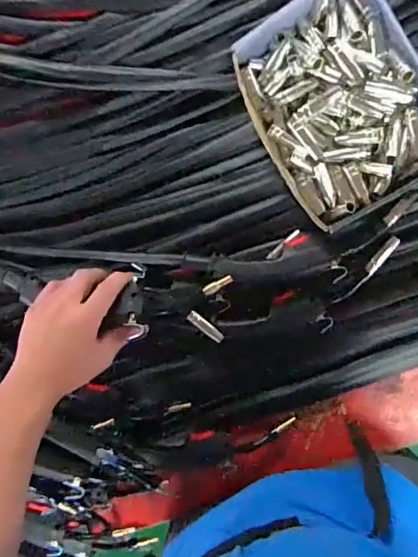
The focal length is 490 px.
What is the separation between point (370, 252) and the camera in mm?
598

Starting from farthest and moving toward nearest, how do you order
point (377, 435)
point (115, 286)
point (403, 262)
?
point (377, 435) > point (403, 262) > point (115, 286)

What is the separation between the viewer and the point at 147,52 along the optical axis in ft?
2.308

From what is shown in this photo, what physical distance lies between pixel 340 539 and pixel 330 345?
26.7cm

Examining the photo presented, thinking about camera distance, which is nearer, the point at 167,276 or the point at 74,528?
the point at 167,276

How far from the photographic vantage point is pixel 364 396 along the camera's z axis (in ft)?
2.264

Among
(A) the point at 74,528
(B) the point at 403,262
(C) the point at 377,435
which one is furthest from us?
(A) the point at 74,528

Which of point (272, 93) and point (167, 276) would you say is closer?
point (272, 93)

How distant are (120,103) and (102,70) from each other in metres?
0.052

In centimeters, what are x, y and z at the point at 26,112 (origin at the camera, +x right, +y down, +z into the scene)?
(-26.5, -24.2, 74.3)

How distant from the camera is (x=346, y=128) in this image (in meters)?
0.566

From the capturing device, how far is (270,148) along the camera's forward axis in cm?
58.7

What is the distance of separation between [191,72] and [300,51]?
6.95 inches

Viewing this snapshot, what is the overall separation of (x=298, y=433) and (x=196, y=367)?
0.179 metres

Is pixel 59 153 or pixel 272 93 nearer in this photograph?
pixel 272 93

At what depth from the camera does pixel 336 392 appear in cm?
69.0

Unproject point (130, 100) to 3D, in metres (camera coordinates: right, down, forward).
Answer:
(-0.110, -0.253, 0.716)

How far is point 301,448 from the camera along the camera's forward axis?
0.703 m

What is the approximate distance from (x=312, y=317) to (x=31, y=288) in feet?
1.145

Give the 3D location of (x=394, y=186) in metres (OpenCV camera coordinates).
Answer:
(0.214, -0.105, 0.558)

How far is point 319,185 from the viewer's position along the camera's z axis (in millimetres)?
585

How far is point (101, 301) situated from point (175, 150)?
10.85 inches

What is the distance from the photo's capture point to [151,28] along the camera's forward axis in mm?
696
